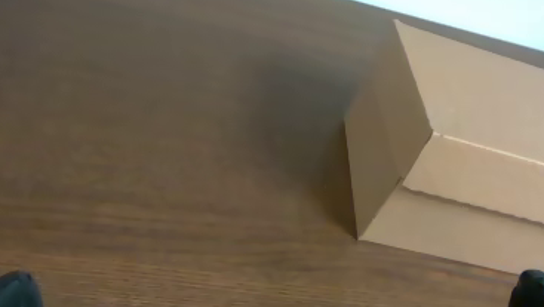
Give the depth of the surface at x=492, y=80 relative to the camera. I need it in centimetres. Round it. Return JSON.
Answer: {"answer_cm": 33}
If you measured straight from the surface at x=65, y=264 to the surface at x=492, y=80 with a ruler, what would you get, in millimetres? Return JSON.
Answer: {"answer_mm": 295}
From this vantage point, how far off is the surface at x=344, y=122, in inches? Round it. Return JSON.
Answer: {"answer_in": 17}
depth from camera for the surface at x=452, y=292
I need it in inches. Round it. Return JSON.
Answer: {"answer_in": 13}
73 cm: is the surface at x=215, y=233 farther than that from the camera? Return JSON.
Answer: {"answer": false}
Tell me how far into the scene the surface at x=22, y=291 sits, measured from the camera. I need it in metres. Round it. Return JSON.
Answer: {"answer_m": 0.09}
